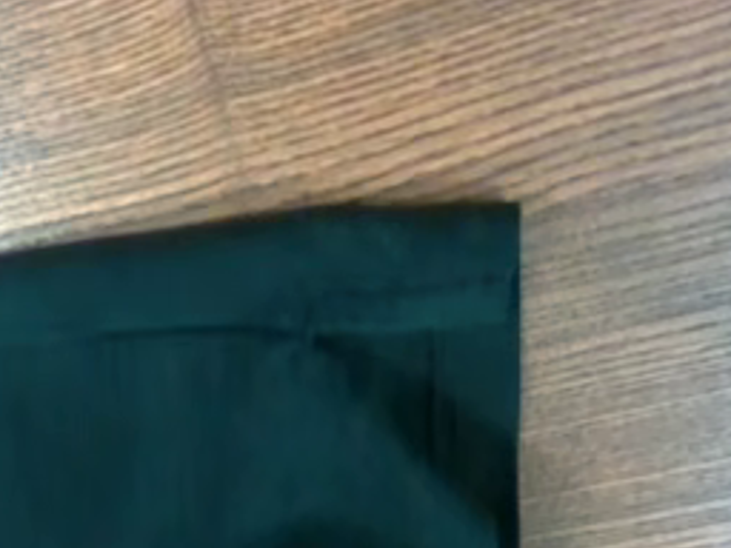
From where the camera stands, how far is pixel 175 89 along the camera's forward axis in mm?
205

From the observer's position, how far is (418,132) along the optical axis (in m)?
0.207

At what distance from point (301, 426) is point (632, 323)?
7.7 cm

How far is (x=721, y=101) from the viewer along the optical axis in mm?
207

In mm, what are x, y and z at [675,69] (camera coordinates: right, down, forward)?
(63, -42, 206)

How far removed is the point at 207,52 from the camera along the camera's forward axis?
204 millimetres

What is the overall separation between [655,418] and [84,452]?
0.134 m

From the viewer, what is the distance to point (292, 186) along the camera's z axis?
209mm

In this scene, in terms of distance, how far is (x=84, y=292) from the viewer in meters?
0.213

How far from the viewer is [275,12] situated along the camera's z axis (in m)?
0.203

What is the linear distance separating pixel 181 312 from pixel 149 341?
11 mm

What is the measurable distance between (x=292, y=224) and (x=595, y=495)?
0.094m

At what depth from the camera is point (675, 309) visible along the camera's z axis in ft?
0.704

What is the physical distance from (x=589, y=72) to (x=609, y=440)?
0.269 ft

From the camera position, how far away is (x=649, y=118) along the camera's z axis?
8.16 inches

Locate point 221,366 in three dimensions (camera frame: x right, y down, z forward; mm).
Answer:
(-34, 22, 216)

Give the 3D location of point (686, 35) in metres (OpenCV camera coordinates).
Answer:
(0.064, -0.049, 0.204)

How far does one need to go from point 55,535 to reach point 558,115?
155mm
